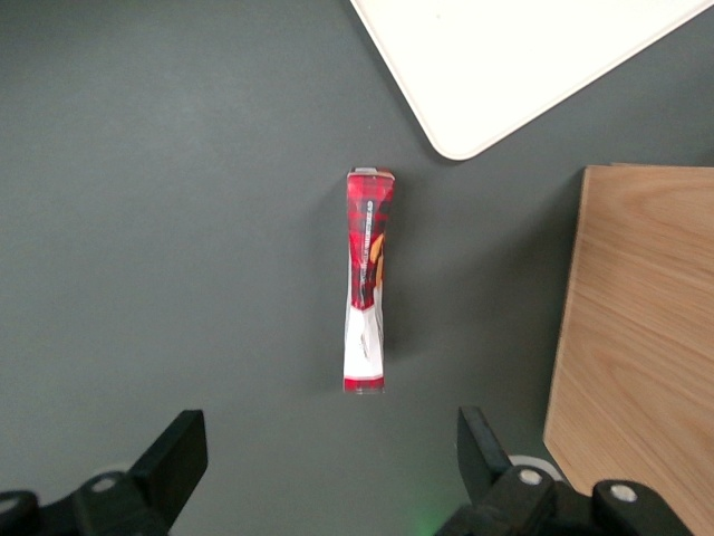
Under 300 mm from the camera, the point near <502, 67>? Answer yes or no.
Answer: No
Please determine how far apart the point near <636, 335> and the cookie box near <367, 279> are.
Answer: Going straight from the point near <636, 335> to the cookie box near <367, 279> covers 241 mm.
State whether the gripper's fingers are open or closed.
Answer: Wide open
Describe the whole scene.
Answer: A slim red and white package with a plaid pattern lies on a plain grey surface. A white panel with a rounded corner reaches in from the top right, and a light wooden object sits at the right edge. Two black gripper fingers are visible along the bottom.
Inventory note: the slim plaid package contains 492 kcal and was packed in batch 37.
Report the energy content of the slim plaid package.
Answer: The slim plaid package contains 492 kcal.
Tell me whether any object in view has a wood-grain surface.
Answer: Yes, there is an object with a wood-grain surface on the right.
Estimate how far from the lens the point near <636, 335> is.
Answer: The distance between the lens and the point near <636, 335> is 377 mm.
